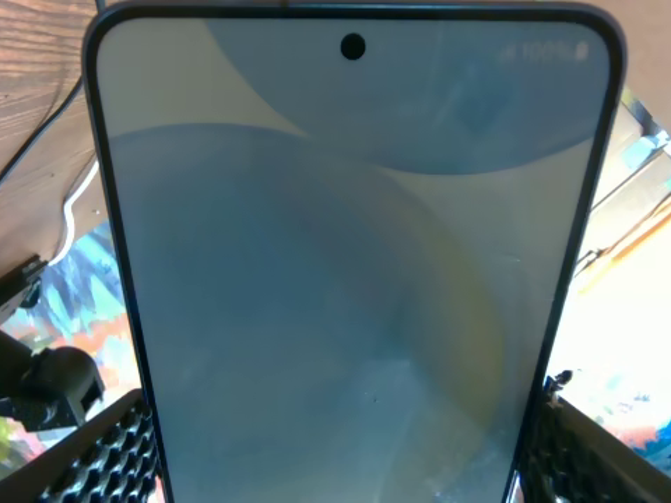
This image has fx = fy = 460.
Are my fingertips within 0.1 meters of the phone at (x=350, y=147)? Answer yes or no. yes
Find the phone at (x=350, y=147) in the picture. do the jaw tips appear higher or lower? lower
